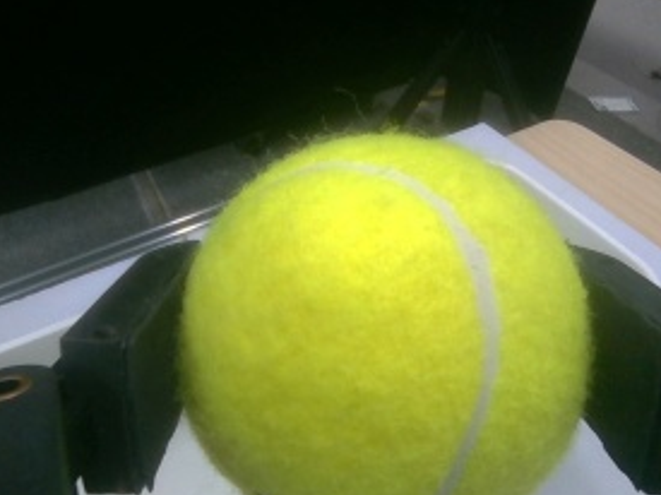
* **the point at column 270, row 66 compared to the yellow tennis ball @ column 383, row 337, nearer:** yellow tennis ball @ column 383, row 337
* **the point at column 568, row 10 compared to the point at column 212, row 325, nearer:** point at column 212, row 325
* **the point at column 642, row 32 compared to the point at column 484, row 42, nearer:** point at column 484, row 42
